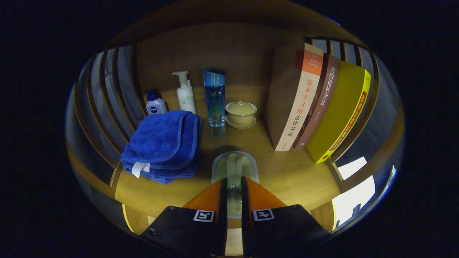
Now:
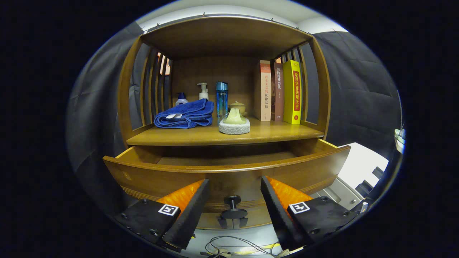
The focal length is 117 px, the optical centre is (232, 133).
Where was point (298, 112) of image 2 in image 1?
[332, 151]
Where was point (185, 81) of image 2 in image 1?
[154, 69]
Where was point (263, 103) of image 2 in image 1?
[287, 129]
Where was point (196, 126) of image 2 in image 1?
[176, 179]
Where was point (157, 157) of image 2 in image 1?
hidden
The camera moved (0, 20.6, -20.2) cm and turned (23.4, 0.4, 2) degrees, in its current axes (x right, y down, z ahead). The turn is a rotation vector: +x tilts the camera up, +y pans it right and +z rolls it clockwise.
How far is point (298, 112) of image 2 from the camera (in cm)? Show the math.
Same point in image 1: (332, 151)
Lens distortion: too large to triangulate
Depth by eye ≈ 37.2 cm
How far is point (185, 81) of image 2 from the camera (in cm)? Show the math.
Same point in image 1: (154, 69)
Lens distortion: too large to triangulate
Depth by eye ≈ 50.3 cm
